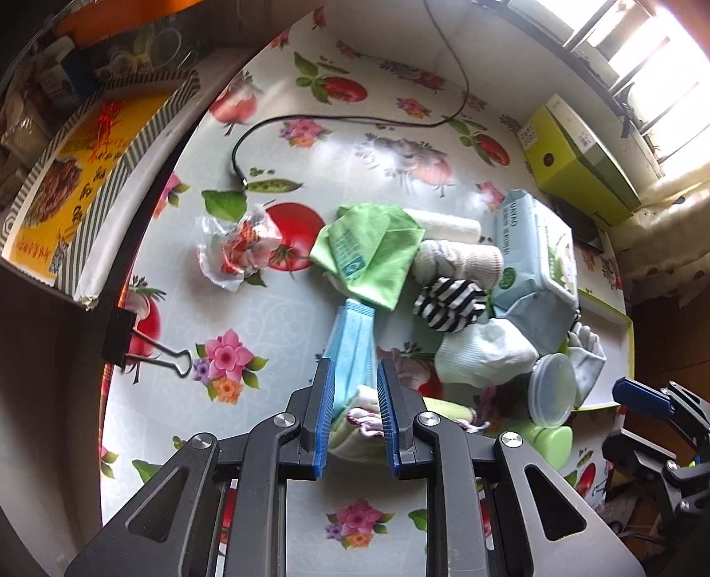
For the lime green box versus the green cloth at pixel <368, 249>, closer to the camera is the green cloth.
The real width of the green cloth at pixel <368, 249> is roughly 0.083 metres.
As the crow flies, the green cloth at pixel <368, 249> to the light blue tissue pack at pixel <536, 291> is 0.160 metres.
